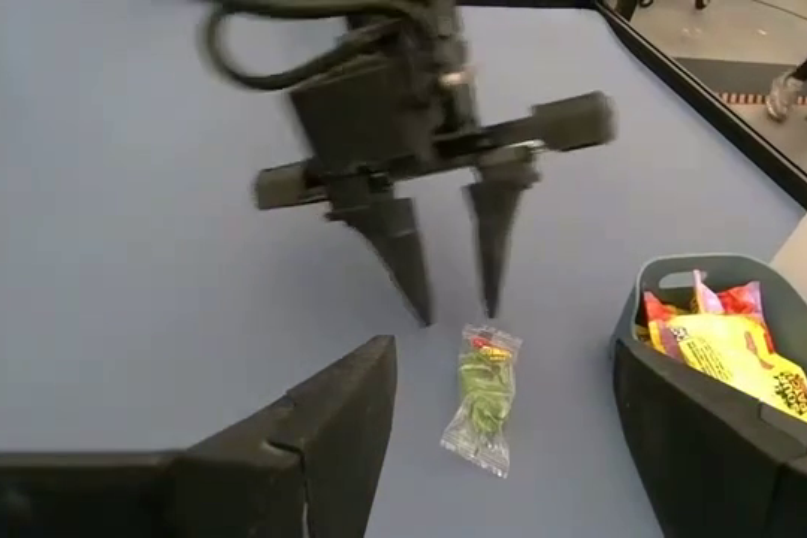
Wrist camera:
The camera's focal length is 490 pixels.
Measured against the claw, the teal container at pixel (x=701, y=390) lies right.
